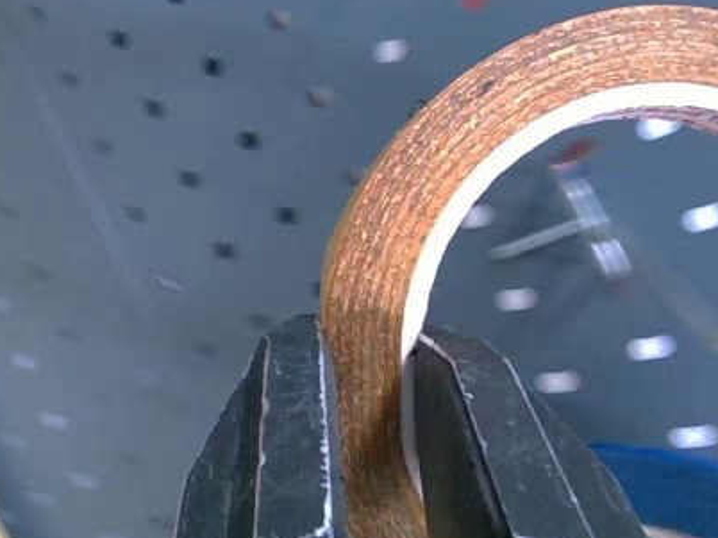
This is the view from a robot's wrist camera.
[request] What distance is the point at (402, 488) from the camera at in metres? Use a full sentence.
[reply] The range from the camera to the point at (402, 488) is 0.097 meters.
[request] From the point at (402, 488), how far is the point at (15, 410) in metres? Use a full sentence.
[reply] Between the point at (402, 488) and the point at (15, 410), the distance is 0.192 meters.
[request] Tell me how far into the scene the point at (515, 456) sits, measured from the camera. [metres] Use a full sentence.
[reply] Relative to the camera, the point at (515, 456) sits at a depth of 0.069 meters.
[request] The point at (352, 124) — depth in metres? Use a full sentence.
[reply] Along the camera's viewing axis, the point at (352, 124) is 0.181 meters out.
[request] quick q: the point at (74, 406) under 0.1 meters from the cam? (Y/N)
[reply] N.
